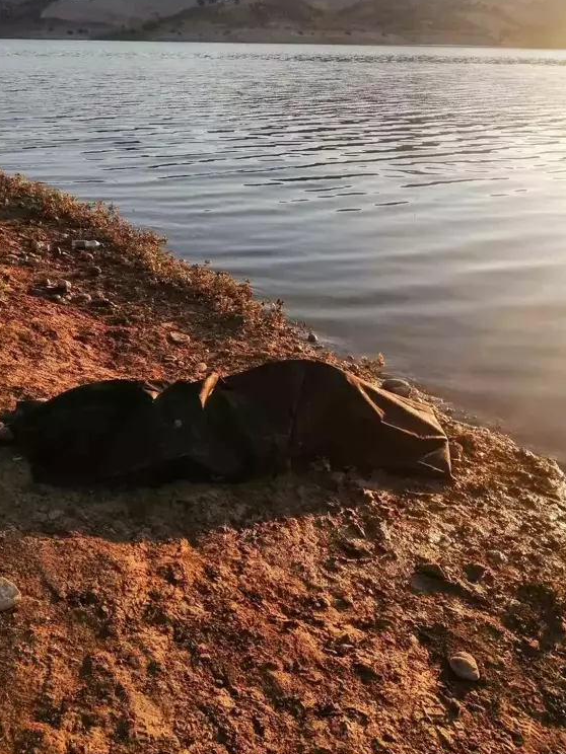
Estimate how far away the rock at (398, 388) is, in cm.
637.5
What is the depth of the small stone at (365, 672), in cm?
328.1
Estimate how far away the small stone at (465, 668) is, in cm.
336.5
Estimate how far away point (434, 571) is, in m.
4.016
